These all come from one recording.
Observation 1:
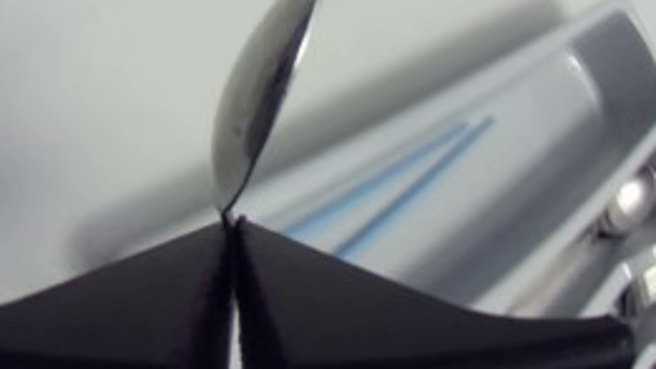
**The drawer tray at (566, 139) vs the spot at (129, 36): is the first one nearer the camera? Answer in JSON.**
{"result": false}

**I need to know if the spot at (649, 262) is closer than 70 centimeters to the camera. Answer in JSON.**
{"result": true}

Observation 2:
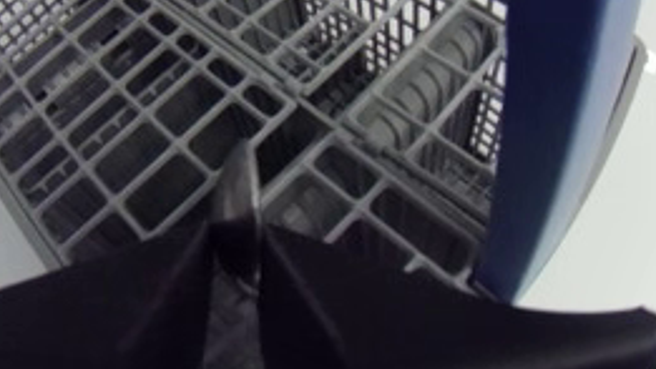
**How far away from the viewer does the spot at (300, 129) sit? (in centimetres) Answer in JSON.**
{"result_cm": 14.0}

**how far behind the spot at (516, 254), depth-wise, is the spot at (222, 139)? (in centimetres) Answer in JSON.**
{"result_cm": 5.1}

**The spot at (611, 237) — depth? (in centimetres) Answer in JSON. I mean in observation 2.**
{"result_cm": 23.6}

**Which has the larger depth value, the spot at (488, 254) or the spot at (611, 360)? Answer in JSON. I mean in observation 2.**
{"result": "spot at (488, 254)"}

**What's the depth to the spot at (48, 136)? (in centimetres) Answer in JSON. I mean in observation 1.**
{"result_cm": 20.4}

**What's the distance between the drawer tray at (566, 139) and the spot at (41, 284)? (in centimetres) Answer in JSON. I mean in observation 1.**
{"result_cm": 31.6}

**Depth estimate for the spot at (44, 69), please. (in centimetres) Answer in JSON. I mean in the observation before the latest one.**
{"result_cm": 20.7}

